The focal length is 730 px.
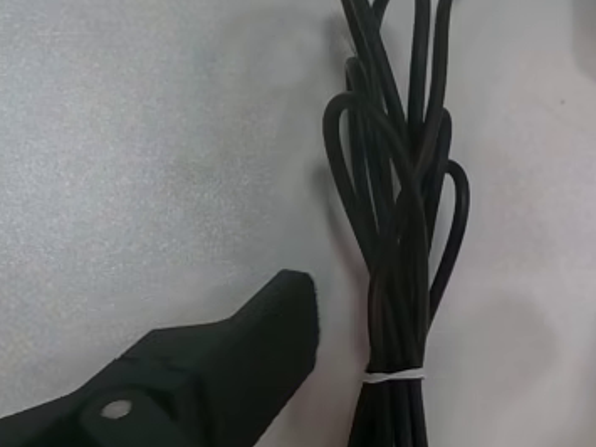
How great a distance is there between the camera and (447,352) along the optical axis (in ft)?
0.581

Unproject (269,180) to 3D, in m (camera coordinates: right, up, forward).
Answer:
(-0.006, 0.010, 0.176)

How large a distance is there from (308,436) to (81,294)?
58mm

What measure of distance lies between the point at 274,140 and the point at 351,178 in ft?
0.066

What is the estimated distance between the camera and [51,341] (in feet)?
0.549

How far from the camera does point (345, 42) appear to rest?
7.19 inches

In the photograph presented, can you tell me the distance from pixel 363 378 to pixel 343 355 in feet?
0.034

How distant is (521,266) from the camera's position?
0.182 meters

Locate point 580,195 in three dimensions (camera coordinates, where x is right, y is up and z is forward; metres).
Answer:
(0.075, 0.008, 0.186)

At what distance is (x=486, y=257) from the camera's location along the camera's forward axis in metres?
0.181

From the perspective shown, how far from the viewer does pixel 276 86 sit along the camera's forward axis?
0.179 meters

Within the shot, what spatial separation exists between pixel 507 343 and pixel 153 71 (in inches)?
4.17

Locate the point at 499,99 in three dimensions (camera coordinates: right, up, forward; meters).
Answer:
(0.052, 0.032, 0.186)

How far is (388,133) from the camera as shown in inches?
6.69

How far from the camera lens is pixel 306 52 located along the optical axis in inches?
7.11

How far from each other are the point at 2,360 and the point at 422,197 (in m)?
0.096

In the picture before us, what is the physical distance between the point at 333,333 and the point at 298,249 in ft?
0.070

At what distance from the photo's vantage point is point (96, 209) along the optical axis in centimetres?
17.1
